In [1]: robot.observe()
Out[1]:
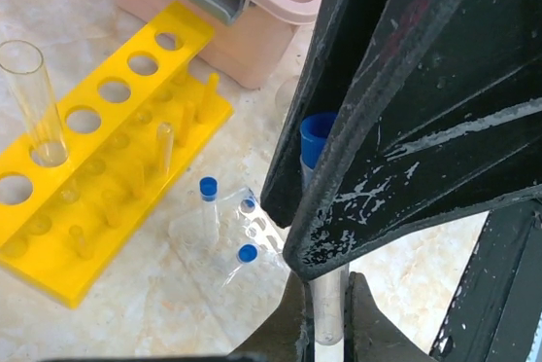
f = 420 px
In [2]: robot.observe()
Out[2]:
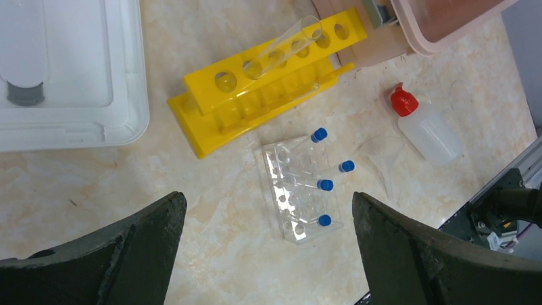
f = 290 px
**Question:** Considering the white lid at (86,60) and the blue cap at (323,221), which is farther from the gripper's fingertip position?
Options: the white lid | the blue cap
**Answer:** the white lid

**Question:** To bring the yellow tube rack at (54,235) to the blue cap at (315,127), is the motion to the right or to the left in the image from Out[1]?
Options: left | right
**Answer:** right

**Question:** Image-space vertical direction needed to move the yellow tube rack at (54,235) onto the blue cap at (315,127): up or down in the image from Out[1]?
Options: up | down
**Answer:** up

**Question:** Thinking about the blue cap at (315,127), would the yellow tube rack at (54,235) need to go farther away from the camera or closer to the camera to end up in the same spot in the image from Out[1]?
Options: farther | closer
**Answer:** closer

